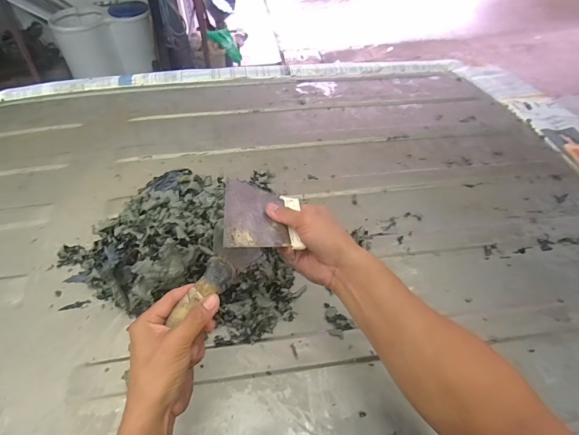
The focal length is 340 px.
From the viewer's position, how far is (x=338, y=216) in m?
0.640

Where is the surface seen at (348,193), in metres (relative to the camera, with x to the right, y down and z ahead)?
(0.111, -0.047, 0.671)

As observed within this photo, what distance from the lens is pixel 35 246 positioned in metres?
0.537

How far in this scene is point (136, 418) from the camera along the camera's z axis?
29.3 cm

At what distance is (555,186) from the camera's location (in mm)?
726

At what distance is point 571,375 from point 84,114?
1.049 m

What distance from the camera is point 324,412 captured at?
0.439 meters

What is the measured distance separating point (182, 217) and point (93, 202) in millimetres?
220

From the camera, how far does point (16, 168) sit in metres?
0.669

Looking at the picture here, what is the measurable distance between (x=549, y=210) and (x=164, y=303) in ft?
2.334

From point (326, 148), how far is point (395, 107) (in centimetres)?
26.5

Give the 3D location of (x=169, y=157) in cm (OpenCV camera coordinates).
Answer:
(-25.2, -12.5, 69.9)

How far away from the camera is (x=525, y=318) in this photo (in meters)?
0.541

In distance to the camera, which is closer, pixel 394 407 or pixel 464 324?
pixel 394 407

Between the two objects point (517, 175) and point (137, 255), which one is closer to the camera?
point (137, 255)

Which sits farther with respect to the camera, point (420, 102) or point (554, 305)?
point (420, 102)

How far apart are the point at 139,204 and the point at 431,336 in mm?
431

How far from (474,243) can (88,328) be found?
632 mm

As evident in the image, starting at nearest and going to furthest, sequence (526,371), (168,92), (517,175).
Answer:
(526,371), (517,175), (168,92)

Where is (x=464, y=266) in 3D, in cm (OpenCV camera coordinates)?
(28.4, 7.9, 58.3)

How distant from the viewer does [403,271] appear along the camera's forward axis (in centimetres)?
57.1

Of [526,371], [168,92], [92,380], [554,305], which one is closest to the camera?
[92,380]

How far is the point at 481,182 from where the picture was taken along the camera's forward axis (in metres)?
0.711
